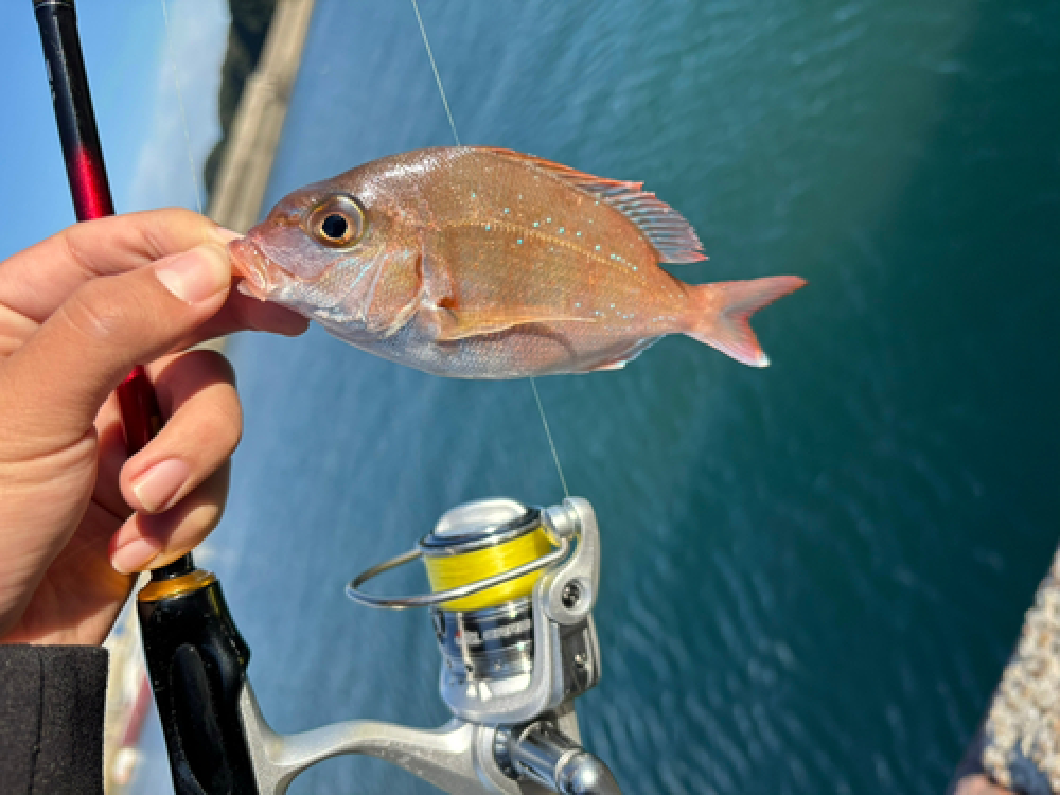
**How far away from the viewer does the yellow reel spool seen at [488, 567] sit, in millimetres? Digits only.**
331

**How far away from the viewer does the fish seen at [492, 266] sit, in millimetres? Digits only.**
231

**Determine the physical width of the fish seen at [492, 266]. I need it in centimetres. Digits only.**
5.3

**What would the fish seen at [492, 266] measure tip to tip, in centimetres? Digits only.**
13.5

